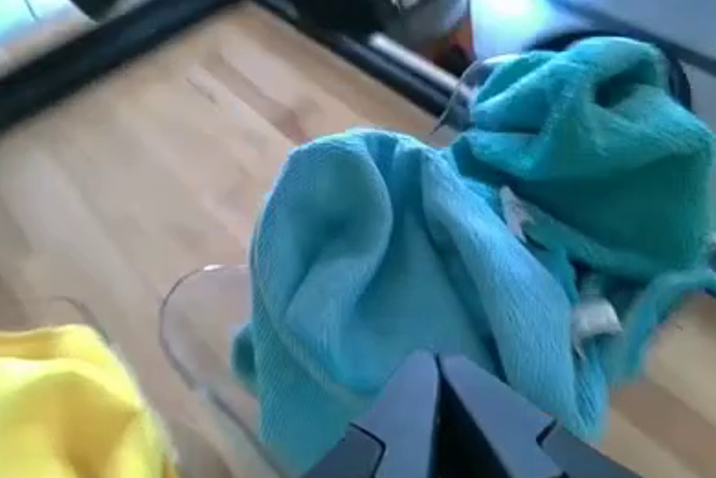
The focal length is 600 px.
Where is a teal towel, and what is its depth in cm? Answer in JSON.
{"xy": [397, 271], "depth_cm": 26.0}
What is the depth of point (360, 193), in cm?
26.3
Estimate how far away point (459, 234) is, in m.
0.24
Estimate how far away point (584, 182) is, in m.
0.27
